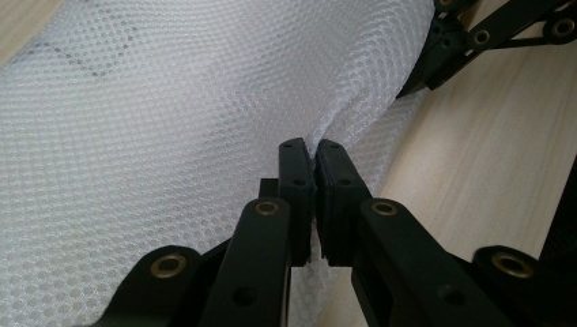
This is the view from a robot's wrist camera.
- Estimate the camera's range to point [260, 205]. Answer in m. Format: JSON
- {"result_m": 0.076}
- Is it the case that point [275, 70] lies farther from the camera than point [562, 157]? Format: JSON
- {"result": false}
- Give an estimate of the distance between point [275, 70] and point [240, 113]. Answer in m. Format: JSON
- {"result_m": 0.025}
